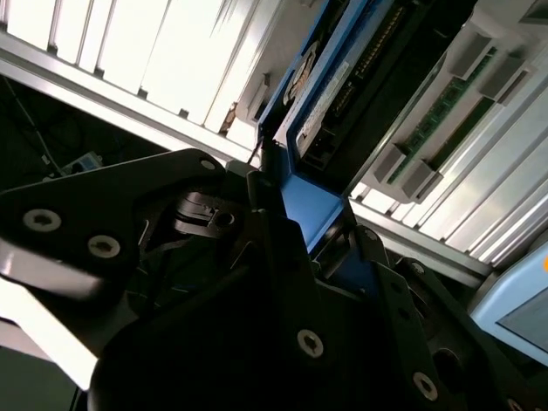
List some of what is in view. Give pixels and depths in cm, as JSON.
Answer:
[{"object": "disk", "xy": [321, 100], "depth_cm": 12.9}]

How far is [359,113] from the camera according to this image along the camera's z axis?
11.7 centimetres

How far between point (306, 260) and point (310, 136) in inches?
2.19

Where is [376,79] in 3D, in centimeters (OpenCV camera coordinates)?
(3.3, -4.1, 11.2)

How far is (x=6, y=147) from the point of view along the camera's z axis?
3.847 feet

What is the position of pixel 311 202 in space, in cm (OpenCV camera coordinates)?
(1.3, -0.1, 12.3)

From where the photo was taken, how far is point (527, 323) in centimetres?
42.7

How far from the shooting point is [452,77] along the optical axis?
29.8 cm

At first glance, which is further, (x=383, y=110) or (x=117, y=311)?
(x=383, y=110)

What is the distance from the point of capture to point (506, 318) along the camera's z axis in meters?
0.42

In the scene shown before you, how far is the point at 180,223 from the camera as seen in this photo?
10.2 centimetres

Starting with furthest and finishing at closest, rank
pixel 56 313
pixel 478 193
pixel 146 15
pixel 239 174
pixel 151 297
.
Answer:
pixel 151 297, pixel 478 193, pixel 146 15, pixel 239 174, pixel 56 313

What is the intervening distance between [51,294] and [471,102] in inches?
13.73

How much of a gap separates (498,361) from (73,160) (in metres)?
1.37

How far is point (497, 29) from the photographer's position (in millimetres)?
280

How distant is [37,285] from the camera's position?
0.06m

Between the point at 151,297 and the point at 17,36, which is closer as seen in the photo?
the point at 17,36

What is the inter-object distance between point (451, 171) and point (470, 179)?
2.5cm
